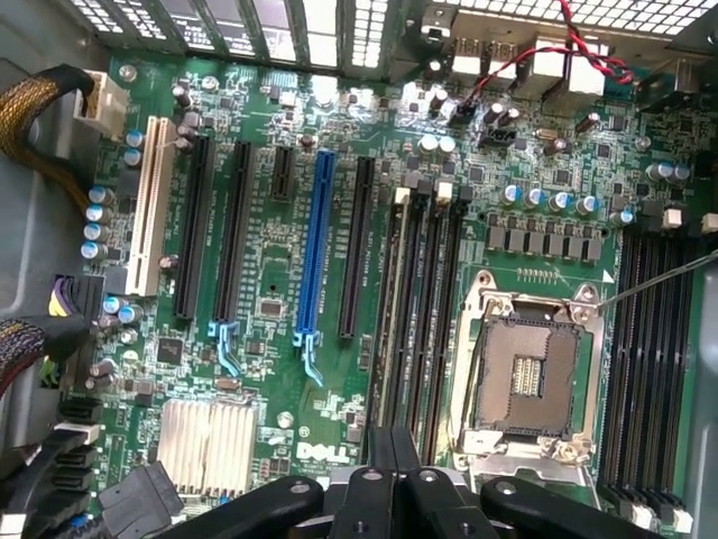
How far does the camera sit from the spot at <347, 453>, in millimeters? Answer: About 225 millimeters.
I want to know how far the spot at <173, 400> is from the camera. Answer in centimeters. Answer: Looks like 21.4 centimeters.
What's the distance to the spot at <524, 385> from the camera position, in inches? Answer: Around 9.0 inches.
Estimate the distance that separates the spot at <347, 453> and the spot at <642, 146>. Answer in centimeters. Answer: About 22.4 centimeters.
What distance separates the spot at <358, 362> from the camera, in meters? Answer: 0.226 meters or so.
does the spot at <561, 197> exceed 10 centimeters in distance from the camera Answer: yes
